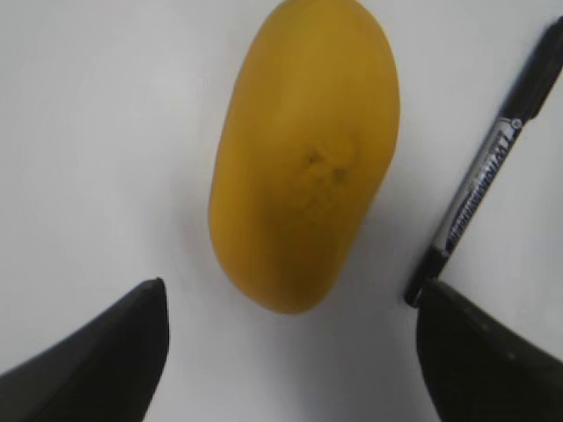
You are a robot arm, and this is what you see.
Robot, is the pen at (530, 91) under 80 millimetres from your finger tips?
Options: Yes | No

No

